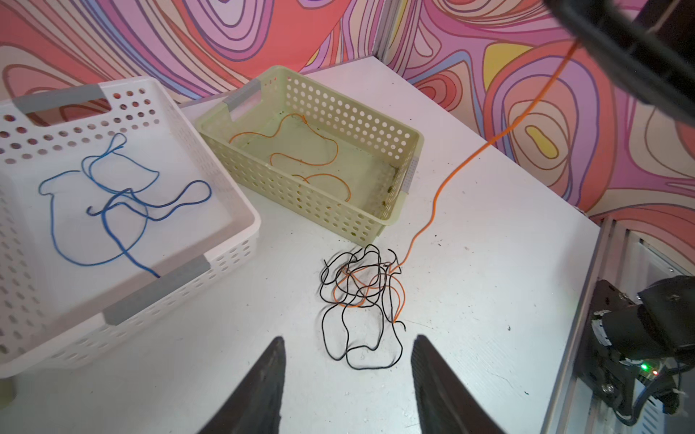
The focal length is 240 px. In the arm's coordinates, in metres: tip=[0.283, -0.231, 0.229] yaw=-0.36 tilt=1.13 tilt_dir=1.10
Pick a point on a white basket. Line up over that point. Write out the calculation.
White basket: pixel (71, 309)
Going straight down, the gripper lands at: (303, 391)
Error right in the image ≈ -0.249 m
Error up in the image ≈ 0.065 m
Image right, in the arm's axes = (cos(yaw), sin(yaw)) = (cos(-0.36), sin(-0.36)) = (0.936, -0.352)
Image up, in the arm's axes = (-sin(yaw), cos(yaw)) = (0.352, 0.936)
Move = error right * image right + error up * image up = -0.249 * (0.936, -0.352) + 0.065 * (0.352, 0.936) = (-0.210, 0.148) m
Target = tip + move = (0.283, -0.231) + (-0.210, 0.148) = (0.073, -0.083) m
Length of the move = sqrt((-0.210)^2 + 0.148^2) = 0.257 m
Lined up to begin with (within 0.02 m)? 0.257 >= 0.02, so no
